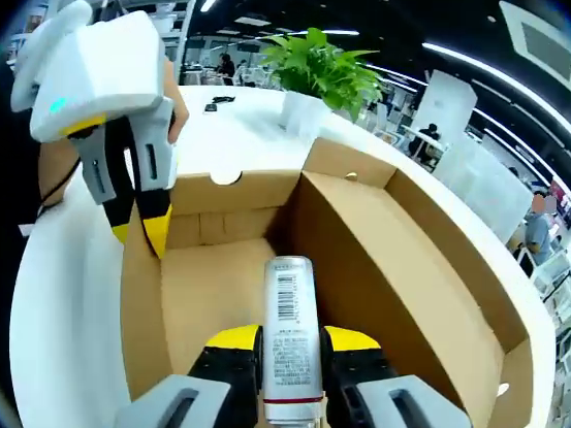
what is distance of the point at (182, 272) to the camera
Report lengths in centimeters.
19.5 cm

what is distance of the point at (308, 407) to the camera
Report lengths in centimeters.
6.7 cm

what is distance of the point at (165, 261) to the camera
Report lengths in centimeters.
20.0 cm

